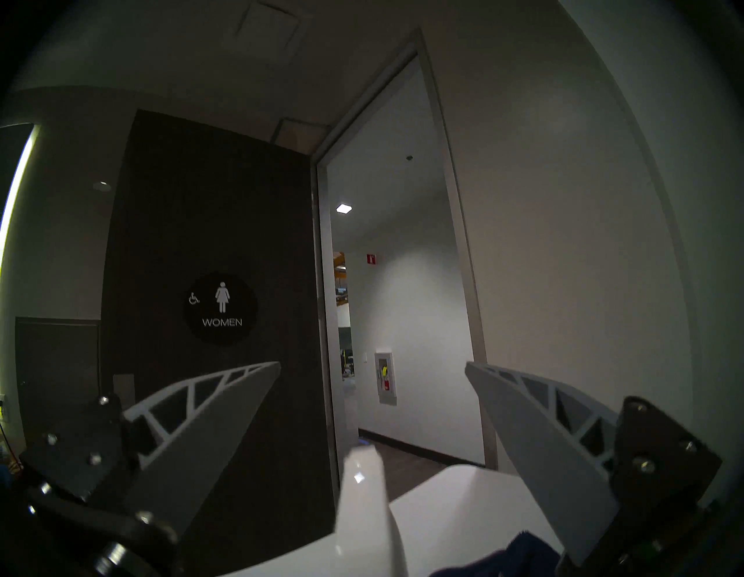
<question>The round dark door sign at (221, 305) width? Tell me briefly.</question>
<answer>The round dark door sign at (221, 305) is roughly 29.2 cm across.</answer>
